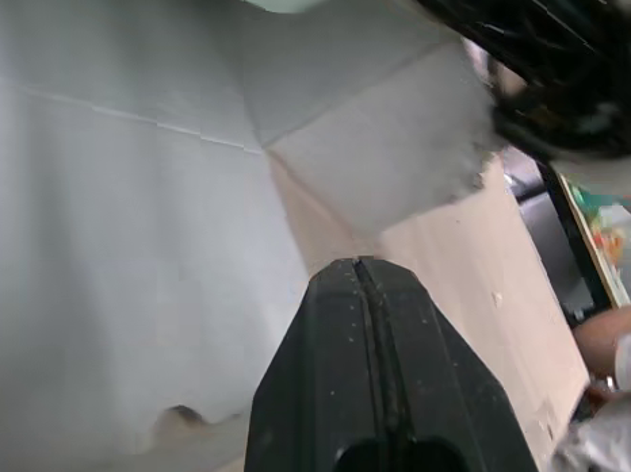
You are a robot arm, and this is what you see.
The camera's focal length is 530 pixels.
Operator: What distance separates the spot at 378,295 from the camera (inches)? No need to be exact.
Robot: I'd say 3in.
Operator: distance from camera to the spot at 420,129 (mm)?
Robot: Around 188mm.
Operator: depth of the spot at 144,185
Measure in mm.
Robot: 141mm or so.
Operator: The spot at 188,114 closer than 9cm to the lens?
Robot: No
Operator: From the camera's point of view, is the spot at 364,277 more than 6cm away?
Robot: Yes
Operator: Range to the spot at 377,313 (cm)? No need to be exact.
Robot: 7cm, roughly.
